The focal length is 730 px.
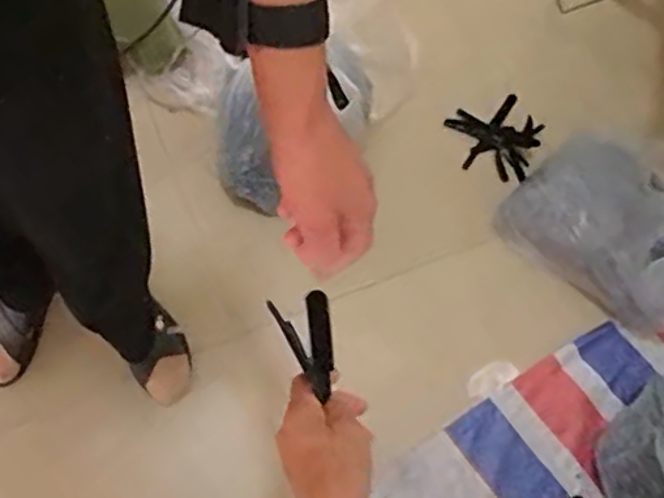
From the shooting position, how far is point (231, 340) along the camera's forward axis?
3.318ft

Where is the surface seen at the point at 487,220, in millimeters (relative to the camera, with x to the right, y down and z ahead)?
(242, -46, 1179)

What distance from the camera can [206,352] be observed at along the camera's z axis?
1026 mm

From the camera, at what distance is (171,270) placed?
1.049 metres

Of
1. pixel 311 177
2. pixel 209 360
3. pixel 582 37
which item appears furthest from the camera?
pixel 582 37

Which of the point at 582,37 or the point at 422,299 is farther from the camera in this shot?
the point at 582,37

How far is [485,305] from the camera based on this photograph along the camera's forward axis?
3.764 ft

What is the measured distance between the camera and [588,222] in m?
1.069

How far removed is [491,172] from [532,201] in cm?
11.5

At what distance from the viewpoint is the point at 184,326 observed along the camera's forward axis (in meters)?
1.033

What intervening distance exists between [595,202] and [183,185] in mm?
608

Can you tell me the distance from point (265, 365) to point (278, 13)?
687 millimetres

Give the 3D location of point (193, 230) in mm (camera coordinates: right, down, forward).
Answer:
(-214, -29, 1091)

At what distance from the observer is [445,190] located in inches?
47.83

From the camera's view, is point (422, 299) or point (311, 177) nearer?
point (311, 177)

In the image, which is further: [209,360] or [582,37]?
[582,37]

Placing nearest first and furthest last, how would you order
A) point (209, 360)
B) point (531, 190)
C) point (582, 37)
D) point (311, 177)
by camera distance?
point (311, 177) → point (209, 360) → point (531, 190) → point (582, 37)

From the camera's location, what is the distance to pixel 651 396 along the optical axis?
3.432ft

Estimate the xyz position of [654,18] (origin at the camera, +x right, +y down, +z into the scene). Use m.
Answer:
(0.574, -0.417, 1.349)

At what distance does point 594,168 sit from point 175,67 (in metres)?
0.659

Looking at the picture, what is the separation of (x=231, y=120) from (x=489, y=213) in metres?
0.452

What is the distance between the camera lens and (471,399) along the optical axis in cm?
110.2

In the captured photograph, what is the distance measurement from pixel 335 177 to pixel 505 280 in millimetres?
797
